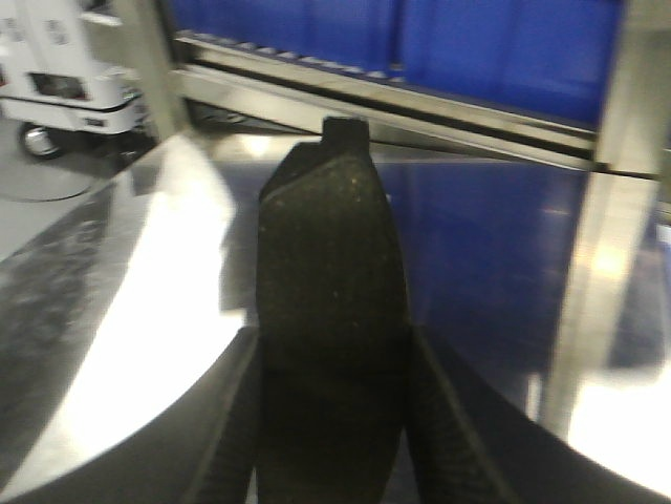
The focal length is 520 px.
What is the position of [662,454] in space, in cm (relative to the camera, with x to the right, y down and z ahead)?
(21.3, 14.3, 33.9)

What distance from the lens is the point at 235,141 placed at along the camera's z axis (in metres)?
0.715

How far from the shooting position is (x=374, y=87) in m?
0.698

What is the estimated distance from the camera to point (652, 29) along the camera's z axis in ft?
1.630

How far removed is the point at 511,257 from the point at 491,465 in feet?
1.509

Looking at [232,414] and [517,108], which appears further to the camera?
[517,108]

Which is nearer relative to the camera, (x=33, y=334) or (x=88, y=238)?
(x=33, y=334)

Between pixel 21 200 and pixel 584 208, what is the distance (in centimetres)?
232.4

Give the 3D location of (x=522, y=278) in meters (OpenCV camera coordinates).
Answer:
(0.172, 0.040, 0.476)

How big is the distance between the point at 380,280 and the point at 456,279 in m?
0.387

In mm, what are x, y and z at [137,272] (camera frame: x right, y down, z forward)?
(-192, 36, 506)

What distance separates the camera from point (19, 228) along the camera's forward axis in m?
2.051

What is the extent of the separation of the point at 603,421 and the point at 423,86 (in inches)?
19.29

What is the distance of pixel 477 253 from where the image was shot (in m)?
0.507

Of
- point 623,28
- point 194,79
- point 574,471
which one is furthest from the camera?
point 194,79

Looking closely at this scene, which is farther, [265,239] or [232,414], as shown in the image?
[265,239]

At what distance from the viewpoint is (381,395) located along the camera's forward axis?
0.115 m

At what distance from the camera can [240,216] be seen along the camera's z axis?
1.857ft

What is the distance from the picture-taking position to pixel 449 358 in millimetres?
100

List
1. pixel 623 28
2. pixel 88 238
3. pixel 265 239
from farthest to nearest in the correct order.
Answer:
1. pixel 88 238
2. pixel 623 28
3. pixel 265 239

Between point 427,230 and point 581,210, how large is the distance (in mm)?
164

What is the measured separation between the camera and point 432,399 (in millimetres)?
92

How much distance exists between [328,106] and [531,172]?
27.5cm
